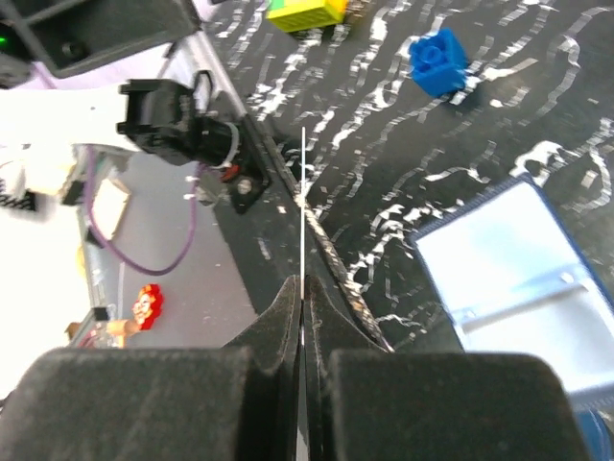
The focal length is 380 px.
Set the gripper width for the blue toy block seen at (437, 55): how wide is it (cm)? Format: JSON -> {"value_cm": 4.8}
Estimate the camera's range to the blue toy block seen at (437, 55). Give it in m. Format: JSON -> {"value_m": 0.298}
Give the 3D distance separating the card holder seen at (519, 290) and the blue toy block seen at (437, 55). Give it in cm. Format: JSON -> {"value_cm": 19.1}
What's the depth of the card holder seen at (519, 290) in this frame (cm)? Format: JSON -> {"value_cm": 26.3}
